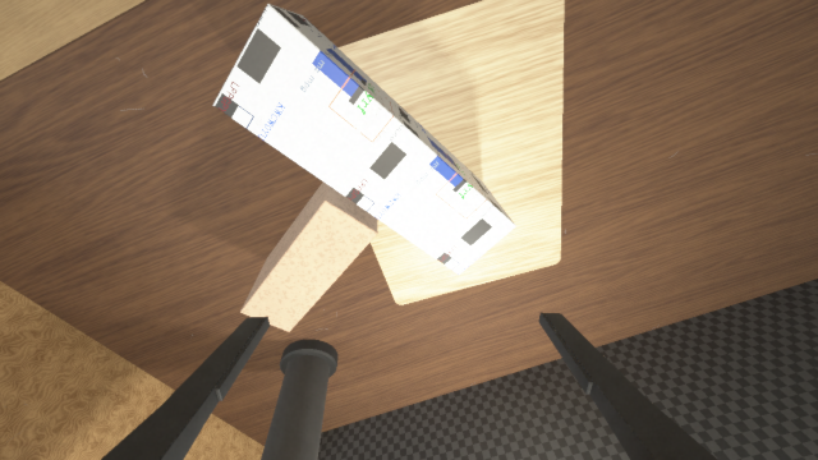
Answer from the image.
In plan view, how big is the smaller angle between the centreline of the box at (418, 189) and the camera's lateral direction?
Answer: 42°
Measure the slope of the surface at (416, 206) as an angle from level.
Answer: 0°
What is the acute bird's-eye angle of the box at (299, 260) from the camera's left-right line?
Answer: 50°
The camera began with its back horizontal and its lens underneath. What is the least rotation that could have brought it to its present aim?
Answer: 33°
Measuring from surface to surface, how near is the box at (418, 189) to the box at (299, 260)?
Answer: 1.6 cm
